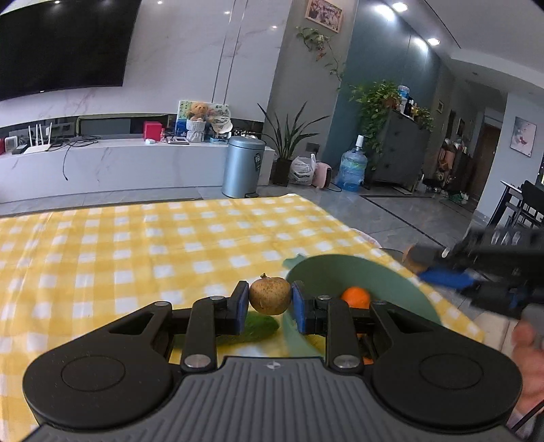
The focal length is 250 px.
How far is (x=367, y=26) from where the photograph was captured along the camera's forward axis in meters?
1.921

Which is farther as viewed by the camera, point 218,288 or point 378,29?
point 378,29

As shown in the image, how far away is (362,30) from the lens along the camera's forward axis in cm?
192.7

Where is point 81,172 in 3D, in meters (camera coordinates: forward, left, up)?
(1.214, 1.184, 0.336)

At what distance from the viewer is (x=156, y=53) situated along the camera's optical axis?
1291 mm

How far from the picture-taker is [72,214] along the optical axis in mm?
400

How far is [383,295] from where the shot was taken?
32.0 centimetres

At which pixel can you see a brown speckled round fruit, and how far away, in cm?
(270,295), 13.4 cm

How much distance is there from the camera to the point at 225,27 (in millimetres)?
1424

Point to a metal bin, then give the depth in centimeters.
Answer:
[243,166], 158.0 centimeters

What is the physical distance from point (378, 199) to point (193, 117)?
6.174 ft

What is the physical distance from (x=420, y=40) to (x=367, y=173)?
7.319ft

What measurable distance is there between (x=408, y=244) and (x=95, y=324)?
180.0 cm

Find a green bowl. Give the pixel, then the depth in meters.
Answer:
(340,270), 0.330 meters

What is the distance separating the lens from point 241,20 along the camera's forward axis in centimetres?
144.8

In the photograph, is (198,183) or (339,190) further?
(339,190)

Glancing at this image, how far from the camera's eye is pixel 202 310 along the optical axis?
91 millimetres

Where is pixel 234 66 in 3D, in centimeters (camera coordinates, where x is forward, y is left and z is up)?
(163.3, 29.4, 121.7)

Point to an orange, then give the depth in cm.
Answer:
(355, 296), 30.2 cm

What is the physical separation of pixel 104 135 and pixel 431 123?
3.781 meters

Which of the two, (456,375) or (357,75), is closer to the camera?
(456,375)

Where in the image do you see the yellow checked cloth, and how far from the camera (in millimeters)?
(136, 255), 355 millimeters
